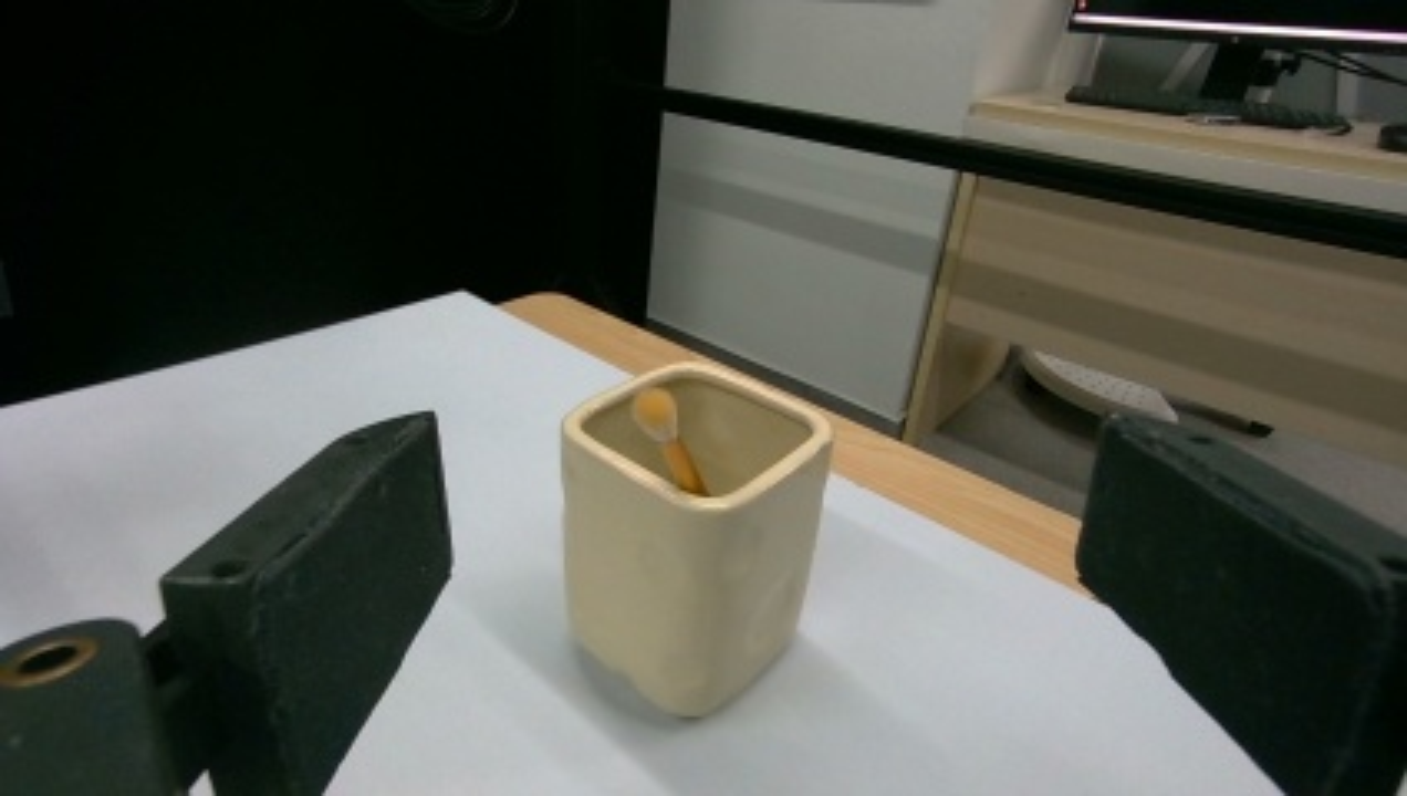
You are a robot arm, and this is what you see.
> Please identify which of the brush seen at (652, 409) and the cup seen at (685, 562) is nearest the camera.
The brush.
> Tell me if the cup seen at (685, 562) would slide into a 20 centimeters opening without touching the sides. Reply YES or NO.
YES.
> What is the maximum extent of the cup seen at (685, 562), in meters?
0.130 meters.
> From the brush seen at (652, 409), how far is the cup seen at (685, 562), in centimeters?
5.8 centimeters.
